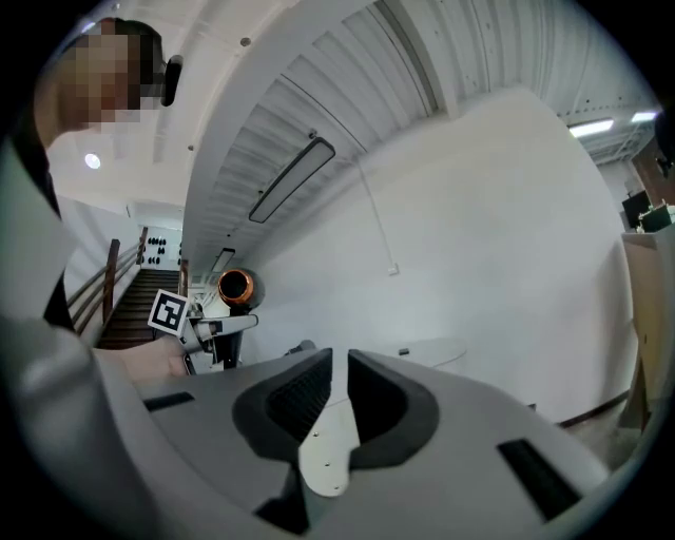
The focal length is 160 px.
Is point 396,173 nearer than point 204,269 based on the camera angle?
Yes

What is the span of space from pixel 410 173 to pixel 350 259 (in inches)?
36.60

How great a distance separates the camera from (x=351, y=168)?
1547 millimetres

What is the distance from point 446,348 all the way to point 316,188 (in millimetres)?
2102

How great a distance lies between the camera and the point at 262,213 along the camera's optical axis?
60.49 inches

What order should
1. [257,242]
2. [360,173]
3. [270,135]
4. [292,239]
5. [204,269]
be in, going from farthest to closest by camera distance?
[204,269] > [257,242] > [292,239] > [360,173] > [270,135]

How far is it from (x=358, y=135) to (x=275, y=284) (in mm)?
2158

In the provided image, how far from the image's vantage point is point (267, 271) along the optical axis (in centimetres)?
249.6

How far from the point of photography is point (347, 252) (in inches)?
59.34

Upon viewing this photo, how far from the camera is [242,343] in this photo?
3.14 meters

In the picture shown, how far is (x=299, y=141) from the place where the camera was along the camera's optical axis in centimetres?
123.1

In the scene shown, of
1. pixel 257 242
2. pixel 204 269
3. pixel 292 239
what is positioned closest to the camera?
pixel 292 239

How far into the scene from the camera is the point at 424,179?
1.08m

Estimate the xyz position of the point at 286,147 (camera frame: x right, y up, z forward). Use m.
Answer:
(-0.495, 1.161, 1.253)

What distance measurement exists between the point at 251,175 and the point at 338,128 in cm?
101.0

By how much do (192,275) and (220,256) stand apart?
1.86 metres

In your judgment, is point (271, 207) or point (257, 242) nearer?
point (271, 207)

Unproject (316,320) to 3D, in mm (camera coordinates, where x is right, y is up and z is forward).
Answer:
(-240, -563, 1709)

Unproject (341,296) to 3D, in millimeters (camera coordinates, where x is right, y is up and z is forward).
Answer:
(25, -267, 1522)

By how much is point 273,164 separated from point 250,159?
0.24 m

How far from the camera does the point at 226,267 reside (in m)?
3.30

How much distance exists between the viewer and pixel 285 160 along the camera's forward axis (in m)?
1.40

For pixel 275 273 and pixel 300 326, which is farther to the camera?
pixel 275 273
